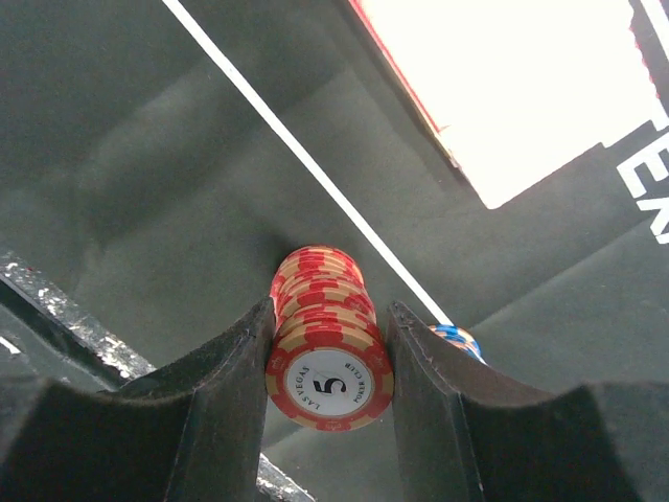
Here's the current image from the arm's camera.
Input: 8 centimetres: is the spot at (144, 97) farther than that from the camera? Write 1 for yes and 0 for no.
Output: 1
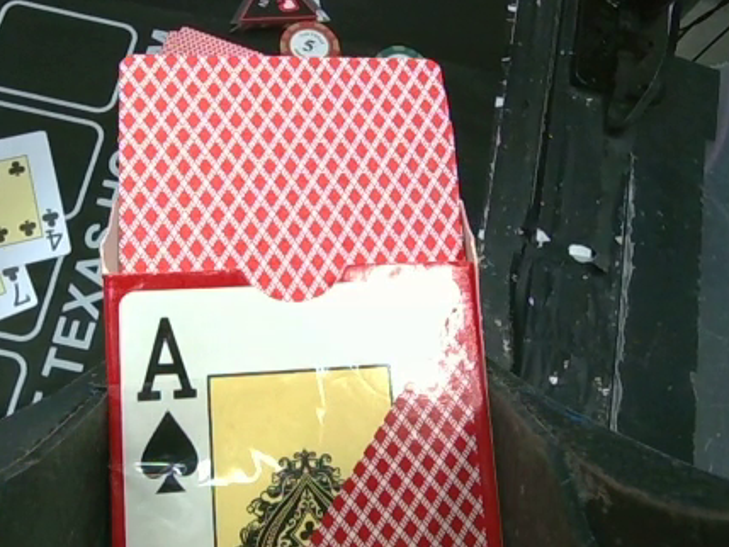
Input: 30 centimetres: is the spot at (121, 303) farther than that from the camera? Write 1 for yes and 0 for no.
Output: 0
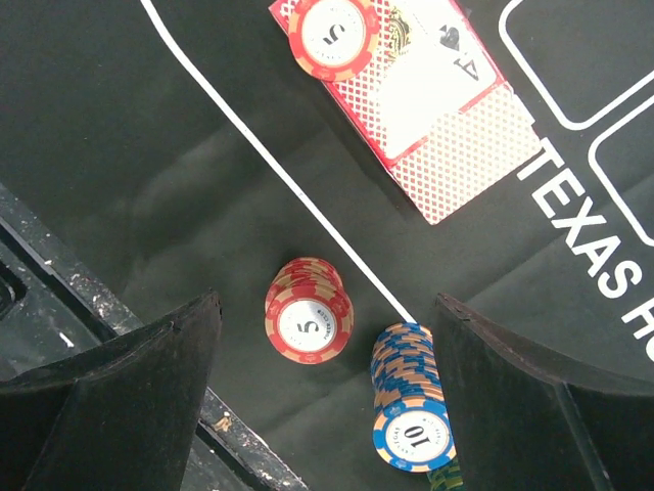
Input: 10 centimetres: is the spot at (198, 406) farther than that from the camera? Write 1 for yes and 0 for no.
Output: 1
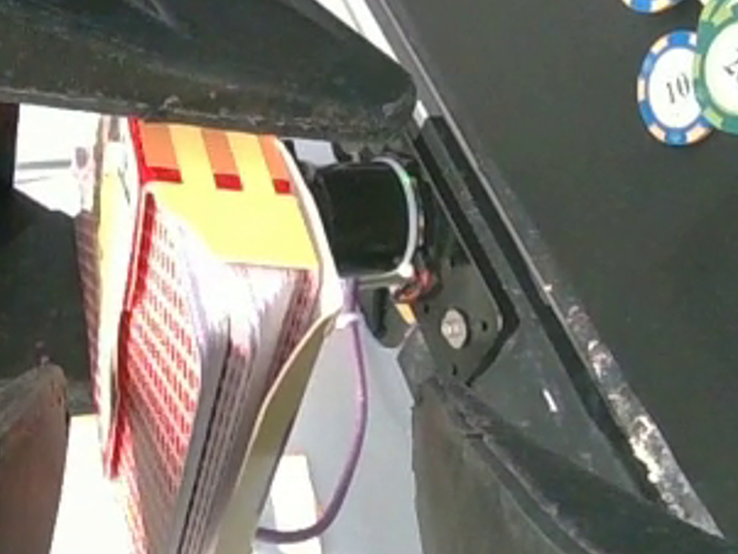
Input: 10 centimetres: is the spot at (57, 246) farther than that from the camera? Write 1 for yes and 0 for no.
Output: 1
